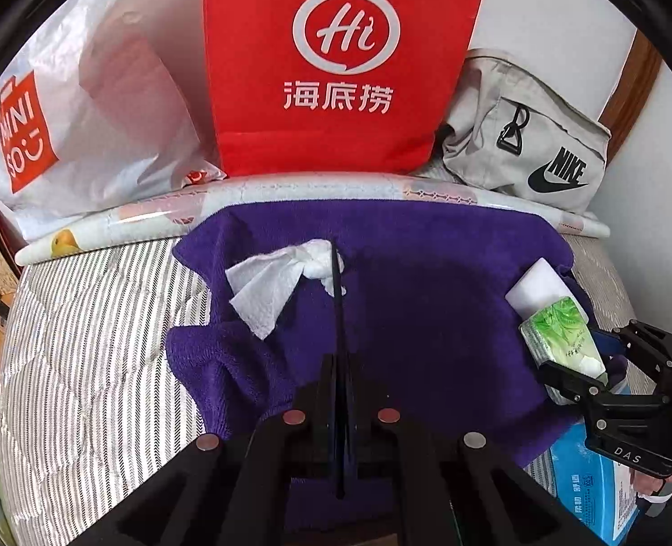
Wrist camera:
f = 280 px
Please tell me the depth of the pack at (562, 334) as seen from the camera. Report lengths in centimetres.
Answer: 14.8cm from the camera.
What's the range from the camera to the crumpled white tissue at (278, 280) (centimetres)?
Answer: Looks like 17.3cm.
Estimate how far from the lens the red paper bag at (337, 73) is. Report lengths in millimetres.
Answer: Estimated at 189mm.
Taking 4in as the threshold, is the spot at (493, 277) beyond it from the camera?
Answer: Yes
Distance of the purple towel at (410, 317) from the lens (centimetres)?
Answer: Close to 19.3cm.
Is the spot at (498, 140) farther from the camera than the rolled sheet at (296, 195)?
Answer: Yes
